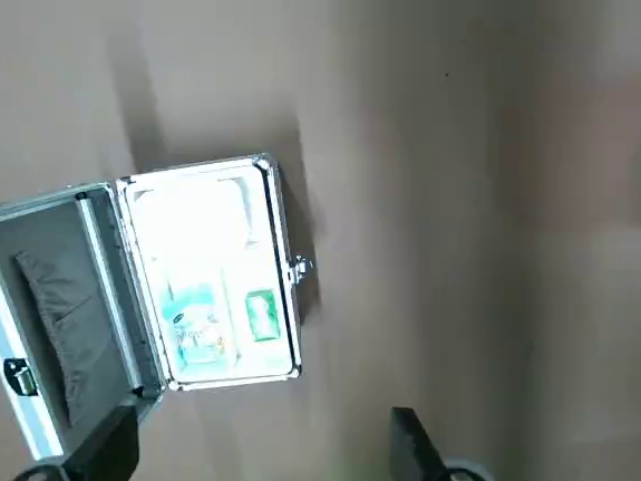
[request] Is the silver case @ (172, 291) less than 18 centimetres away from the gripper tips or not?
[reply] no
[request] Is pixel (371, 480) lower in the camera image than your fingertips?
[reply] yes
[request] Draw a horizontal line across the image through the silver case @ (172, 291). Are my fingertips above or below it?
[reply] below
